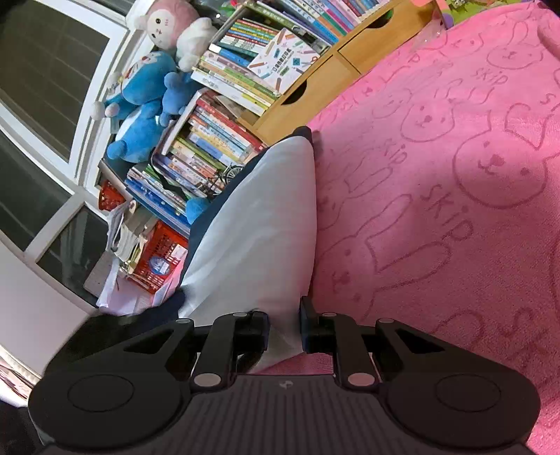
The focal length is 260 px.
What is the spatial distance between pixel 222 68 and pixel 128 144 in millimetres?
306

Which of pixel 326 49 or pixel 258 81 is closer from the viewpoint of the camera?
pixel 326 49

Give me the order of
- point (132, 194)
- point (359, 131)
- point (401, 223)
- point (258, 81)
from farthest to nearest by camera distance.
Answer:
point (132, 194)
point (258, 81)
point (359, 131)
point (401, 223)

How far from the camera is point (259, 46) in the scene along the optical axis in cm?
45.1

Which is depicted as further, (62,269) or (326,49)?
(62,269)

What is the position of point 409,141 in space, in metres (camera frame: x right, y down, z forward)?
(0.108, -0.087, 0.198)

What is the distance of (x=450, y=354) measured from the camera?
2.39 inches

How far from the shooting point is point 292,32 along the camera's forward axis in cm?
40.6

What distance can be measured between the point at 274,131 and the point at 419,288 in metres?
0.473

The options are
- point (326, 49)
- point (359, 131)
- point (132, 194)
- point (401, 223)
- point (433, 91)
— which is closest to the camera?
point (401, 223)

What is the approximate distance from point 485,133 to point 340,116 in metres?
0.284

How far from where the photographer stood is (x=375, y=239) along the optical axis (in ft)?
0.563

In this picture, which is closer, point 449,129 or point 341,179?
point 449,129

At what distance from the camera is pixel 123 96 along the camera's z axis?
1.602ft

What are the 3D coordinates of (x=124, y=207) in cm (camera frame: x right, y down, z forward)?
(-46.5, -9.9, 65.3)

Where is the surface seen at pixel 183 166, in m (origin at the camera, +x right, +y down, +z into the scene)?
(-0.258, -0.194, 0.615)

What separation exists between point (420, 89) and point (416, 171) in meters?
0.138

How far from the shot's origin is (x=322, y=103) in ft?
1.506

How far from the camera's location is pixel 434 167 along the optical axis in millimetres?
157

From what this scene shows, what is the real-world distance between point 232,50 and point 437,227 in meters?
0.563

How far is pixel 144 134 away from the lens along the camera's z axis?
1.811ft

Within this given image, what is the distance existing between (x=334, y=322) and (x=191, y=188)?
637mm

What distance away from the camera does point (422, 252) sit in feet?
0.437
